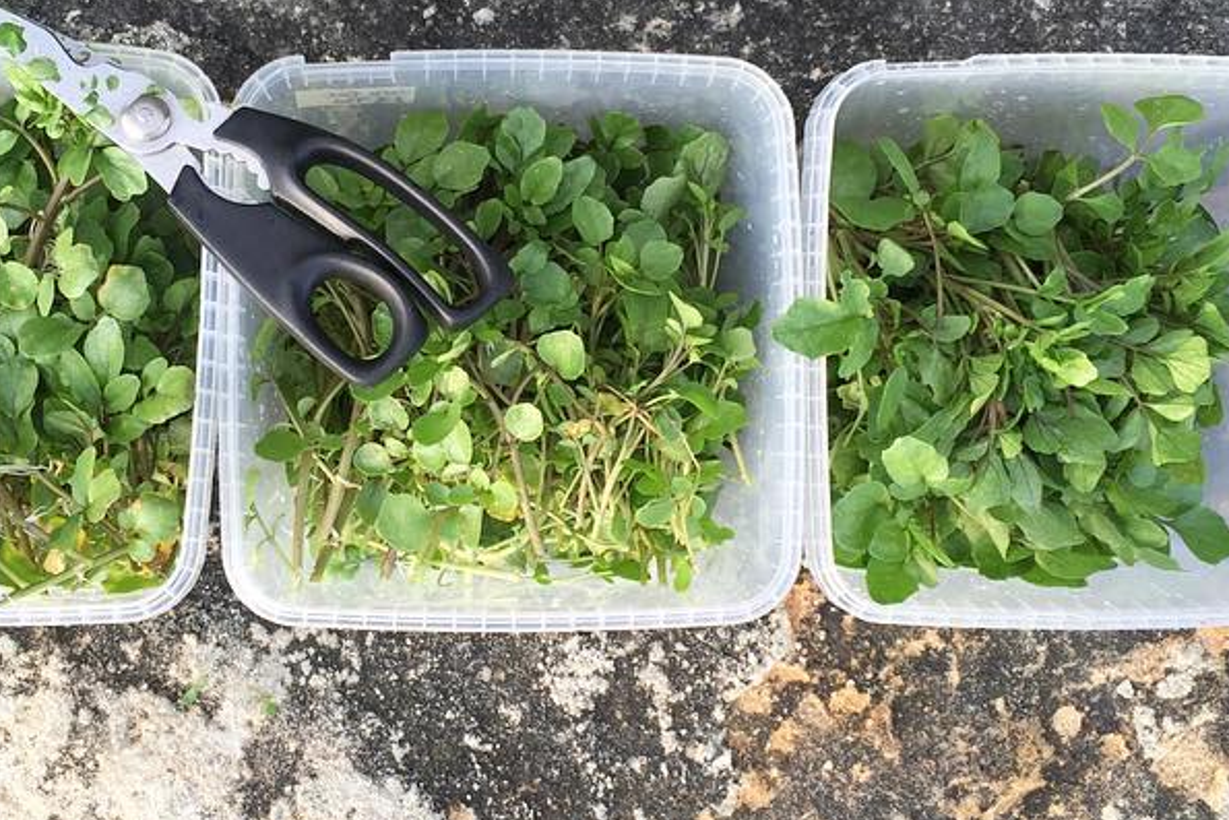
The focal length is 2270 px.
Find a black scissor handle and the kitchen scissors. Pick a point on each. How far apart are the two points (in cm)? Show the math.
Black scissor handle: at (343, 153), depth: about 71.6 cm
Kitchen scissors: at (273, 222), depth: about 71.4 cm
Offset across the image: about 3.1 cm
Depth offset = 71.6 - 71.4 = 0.2 cm
Straight-line distance = sqrt(offset across the image^2 + depth offset^2) = sqrt(3.1^2 + 0.2^2) = 3.1 cm
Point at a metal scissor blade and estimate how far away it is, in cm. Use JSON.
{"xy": [62, 60], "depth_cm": 72.0}
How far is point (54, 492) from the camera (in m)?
0.726
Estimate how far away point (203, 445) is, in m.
0.746
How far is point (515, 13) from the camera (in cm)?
82.1
